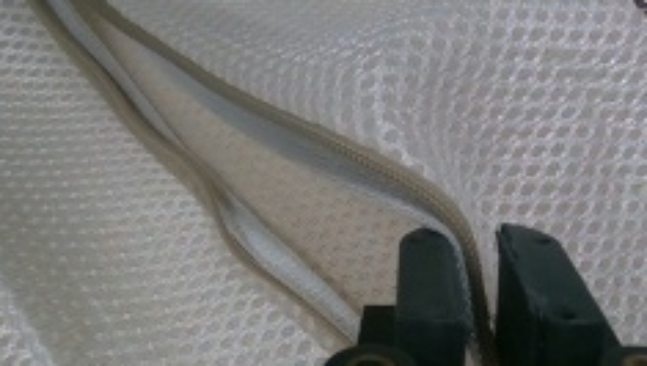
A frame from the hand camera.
How much distance separates the camera from the spot at 282,34, in centimetres?
=> about 16.5 centimetres
How much distance separates the camera from the spot at 480,284, in centimetres?
=> about 9.7 centimetres
How much distance separates the camera from the spot at 317,262, in centimetres?
=> about 12.0 centimetres
How much distance separates the camera from the spot at 518,20, in centimetres?
=> about 12.2 centimetres
How much distance separates the camera from the spot at 59,114, in centimetres?
=> about 17.3 centimetres
How much distance separates the camera from the spot at 183,174, in centimetres?
=> about 15.4 centimetres
